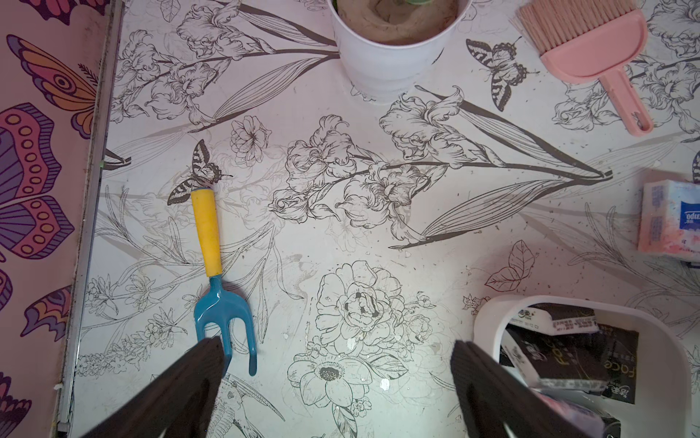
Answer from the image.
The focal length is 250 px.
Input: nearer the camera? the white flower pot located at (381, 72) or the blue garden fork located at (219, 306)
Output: The white flower pot.
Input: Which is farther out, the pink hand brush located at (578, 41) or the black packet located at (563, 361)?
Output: The pink hand brush.
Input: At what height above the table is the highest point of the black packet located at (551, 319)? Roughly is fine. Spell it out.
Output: Fifty-nine millimetres.
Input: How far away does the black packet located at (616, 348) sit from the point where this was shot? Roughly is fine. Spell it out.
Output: Two hundred thirty millimetres.
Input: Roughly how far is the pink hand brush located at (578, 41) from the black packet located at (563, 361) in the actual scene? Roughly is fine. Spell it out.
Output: Three hundred forty-four millimetres.
